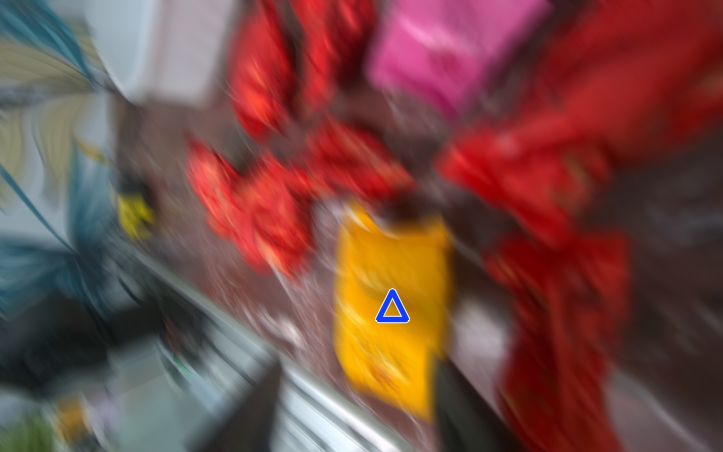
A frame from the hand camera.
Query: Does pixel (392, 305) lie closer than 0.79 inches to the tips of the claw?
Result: No.
